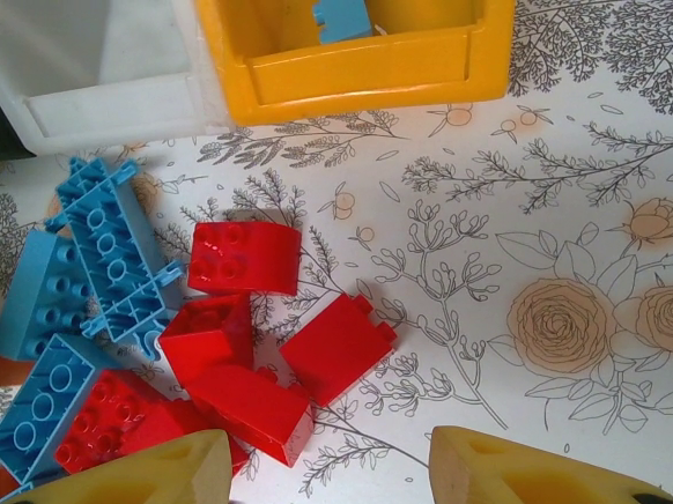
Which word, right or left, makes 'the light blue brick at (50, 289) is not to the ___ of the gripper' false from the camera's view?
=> Left.
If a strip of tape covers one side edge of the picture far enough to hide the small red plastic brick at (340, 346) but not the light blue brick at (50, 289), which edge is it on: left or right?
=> Right.
